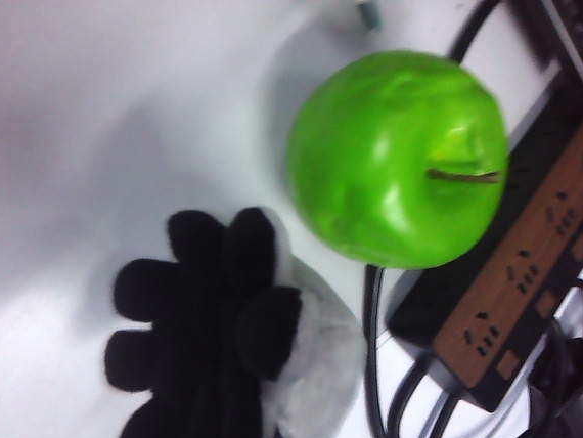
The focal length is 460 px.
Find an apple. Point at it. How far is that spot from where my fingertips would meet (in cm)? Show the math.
Where the fingertips would meet: at (251, 425), depth ~ 9.6 cm
Apple: at (397, 145), depth ~ 14.4 cm
Ahead = object depth - fingertip depth = 14.4 - 9.6 = 4.8 cm
Right of the fingertips ~ 4.0 cm
Down from the fingertips ~ -6.7 cm
Total distance = sqrt(ahead**2 + right**2 + down**2) = sqrt(4.8**2 + 4.0**2 + (-6.7)**2) = 9.2 cm
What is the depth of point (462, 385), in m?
0.242
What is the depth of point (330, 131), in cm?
15.4
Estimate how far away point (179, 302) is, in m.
0.116
